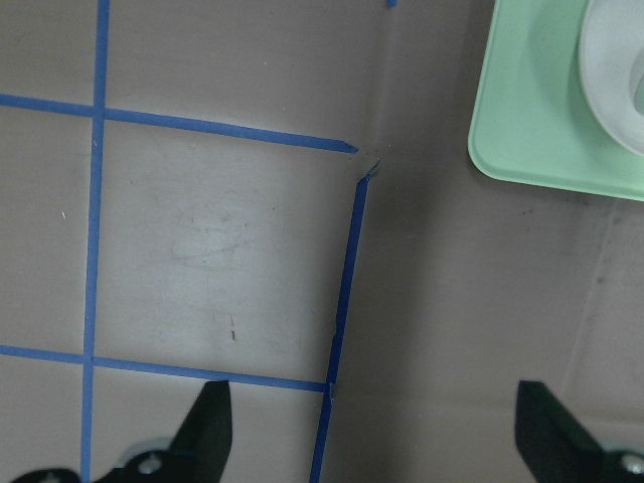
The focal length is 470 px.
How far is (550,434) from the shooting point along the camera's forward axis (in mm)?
115

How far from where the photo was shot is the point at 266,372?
1.536ft

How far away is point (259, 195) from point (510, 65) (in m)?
0.250

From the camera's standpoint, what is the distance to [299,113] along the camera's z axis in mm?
416

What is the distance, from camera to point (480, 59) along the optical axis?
41.0 cm

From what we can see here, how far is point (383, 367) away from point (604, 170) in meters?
0.279

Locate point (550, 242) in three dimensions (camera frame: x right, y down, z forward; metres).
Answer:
(0.210, 0.001, 0.447)

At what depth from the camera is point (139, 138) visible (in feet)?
1.369

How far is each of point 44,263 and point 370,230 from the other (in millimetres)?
307

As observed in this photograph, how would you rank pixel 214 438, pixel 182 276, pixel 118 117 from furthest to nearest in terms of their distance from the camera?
pixel 182 276, pixel 118 117, pixel 214 438

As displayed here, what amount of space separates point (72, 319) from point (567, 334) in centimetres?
48.4

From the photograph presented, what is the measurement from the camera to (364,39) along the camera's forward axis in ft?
1.326

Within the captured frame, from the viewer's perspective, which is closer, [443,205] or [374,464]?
[443,205]

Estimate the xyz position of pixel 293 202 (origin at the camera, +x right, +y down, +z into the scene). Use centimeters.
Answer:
(-3.4, -3.5, 43.3)

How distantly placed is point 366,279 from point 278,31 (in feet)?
0.769

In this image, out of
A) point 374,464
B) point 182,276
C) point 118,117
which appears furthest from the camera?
point 374,464

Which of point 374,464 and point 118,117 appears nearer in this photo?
point 118,117

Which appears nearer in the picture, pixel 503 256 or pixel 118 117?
pixel 118 117

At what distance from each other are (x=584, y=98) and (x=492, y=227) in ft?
0.454

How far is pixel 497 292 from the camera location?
457 mm

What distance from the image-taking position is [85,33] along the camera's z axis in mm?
397

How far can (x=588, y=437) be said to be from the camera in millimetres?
108

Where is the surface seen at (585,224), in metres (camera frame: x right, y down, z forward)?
(0.241, -0.016, 0.445)
